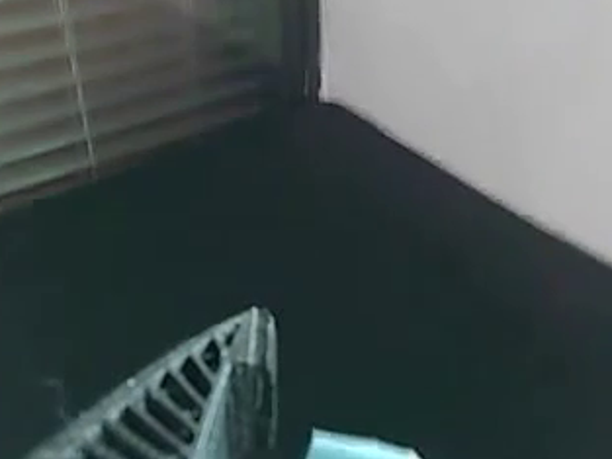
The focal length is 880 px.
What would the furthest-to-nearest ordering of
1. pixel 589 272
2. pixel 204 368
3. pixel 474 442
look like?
pixel 589 272 > pixel 474 442 > pixel 204 368

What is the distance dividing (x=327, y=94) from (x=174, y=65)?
15.1 centimetres

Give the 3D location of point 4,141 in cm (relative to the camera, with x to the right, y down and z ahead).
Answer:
(-20.3, -6.0, 60.3)

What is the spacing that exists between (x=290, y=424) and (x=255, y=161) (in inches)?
9.74

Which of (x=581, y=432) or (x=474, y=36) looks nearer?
(x=581, y=432)

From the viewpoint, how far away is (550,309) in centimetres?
51.0

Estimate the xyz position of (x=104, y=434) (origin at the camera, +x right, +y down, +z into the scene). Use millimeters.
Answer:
(-23, 23, 103)

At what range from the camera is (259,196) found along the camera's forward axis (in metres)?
0.611

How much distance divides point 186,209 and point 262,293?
0.104 m

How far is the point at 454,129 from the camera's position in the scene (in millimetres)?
630

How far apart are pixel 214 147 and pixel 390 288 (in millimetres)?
203

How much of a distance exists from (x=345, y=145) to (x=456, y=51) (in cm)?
11.4

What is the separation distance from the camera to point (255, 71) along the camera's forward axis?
683 mm

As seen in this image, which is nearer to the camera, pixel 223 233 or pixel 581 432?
pixel 581 432

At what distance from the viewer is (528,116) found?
0.559m

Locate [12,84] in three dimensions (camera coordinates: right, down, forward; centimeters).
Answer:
(-19.4, -9.6, 58.9)

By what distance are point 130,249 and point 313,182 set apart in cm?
13.8

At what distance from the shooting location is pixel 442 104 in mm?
630

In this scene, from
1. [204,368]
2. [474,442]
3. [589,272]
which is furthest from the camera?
[589,272]

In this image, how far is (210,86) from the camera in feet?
2.196

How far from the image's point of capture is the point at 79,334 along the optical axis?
505 mm

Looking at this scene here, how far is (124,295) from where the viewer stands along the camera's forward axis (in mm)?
532

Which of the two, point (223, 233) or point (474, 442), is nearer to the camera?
point (474, 442)
